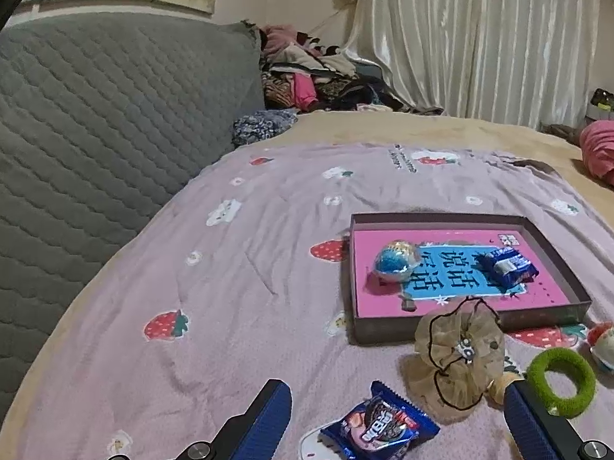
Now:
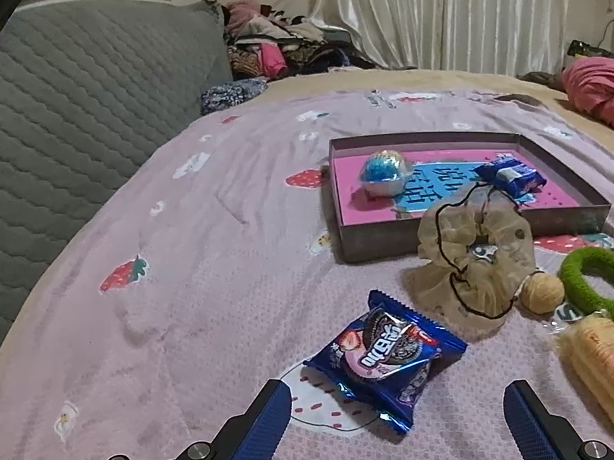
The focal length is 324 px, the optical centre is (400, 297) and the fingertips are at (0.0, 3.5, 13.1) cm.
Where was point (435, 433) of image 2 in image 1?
out of view
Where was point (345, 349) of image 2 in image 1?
[351, 426]
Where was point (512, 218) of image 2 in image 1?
[491, 330]
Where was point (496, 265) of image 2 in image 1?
[471, 367]
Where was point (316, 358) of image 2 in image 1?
[329, 427]
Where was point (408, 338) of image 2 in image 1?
[396, 422]
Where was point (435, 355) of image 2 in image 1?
[414, 436]
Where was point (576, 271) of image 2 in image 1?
[541, 371]
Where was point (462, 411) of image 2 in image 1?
out of view
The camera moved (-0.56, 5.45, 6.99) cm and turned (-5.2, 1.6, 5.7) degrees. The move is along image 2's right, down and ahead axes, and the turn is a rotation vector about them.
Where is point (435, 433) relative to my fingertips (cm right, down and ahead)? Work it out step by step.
Match in image 1: out of view, so can't triangulate
Estimated depth: about 16.0 cm
Right of the camera: about 1.9 cm
Down from the camera: about 7.2 cm
From the fingertips = (right, down, depth) - fingertips = (1.9, 7.2, 16.0) - (0.0, 3.5, 13.1) = (1.9, 3.7, 2.9) cm
Would closing now pinch that exact spot? no
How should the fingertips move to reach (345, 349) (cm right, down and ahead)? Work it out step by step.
Match in image 1: (351, 426)
Lens distortion: too large to triangulate
Estimated depth: about 17.6 cm
Right of the camera = (x - centre x) * depth / focal length = (345 - 400) * 17.6 / 324 = -3.0 cm
Down from the camera = (y - centre y) * depth / focal length = (349 - 297) * 17.6 / 324 = 2.8 cm
From the fingertips = (right, down, depth) - fingertips = (-3.0, 2.8, 17.6) - (0.0, 3.5, 13.1) = (-3.0, -0.7, 4.5) cm
Would closing now pinch that exact spot? no
